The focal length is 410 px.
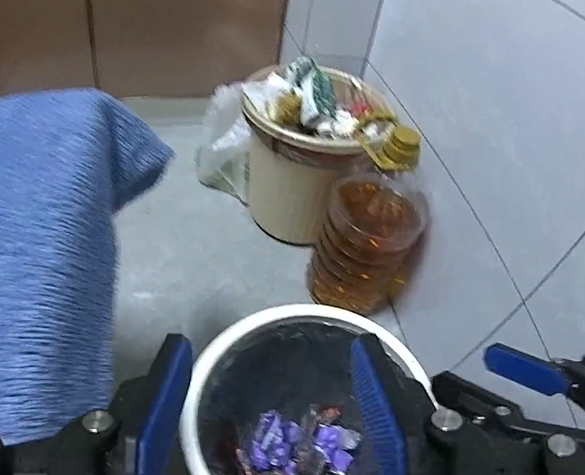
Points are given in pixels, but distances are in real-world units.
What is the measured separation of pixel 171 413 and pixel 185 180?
33.79 inches

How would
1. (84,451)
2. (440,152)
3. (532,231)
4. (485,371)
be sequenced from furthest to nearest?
(440,152) > (485,371) > (532,231) > (84,451)

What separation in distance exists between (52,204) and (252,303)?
0.544m

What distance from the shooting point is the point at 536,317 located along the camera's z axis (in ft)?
1.332

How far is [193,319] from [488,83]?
0.592 meters

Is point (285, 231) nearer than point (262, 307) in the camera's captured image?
No

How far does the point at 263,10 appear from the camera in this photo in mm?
841

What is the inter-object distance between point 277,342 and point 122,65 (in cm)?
78.5

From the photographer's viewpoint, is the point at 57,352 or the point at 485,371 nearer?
the point at 57,352

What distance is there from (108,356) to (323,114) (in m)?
0.571

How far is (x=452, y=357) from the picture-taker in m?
0.572

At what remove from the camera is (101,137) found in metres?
0.268

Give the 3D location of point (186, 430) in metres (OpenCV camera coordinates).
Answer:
(-0.091, 0.169, 0.319)

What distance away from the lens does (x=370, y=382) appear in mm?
98

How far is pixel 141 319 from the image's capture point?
2.167ft

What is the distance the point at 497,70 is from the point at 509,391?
407 mm

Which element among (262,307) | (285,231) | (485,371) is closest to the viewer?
(485,371)

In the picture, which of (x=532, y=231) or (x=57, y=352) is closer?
(x=57, y=352)

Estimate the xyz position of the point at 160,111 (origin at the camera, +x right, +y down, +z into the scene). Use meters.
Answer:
(-0.341, -0.329, 0.987)

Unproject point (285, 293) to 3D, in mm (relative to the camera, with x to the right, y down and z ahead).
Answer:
(-13, 104, 750)

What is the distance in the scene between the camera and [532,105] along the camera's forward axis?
0.388 meters

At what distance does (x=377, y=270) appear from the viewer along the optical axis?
2.084 ft

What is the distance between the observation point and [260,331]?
1.333ft
